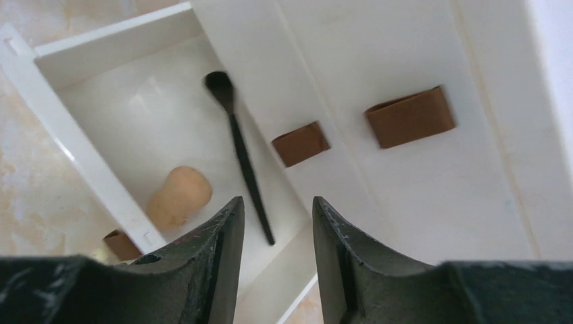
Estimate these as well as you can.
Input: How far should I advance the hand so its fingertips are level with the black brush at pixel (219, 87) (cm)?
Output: Only counting the approach direction, the black brush at pixel (219, 87) is forward of the fingertip plane by 11.2 cm.
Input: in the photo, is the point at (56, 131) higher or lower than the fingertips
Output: In the photo, the point at (56, 131) appears higher than the fingertips.
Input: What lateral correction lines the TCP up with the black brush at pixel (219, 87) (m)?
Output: The left/right displacement of the black brush at pixel (219, 87) relative to the tool tip is 0.048 m left.
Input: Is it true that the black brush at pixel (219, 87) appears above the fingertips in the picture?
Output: Yes.
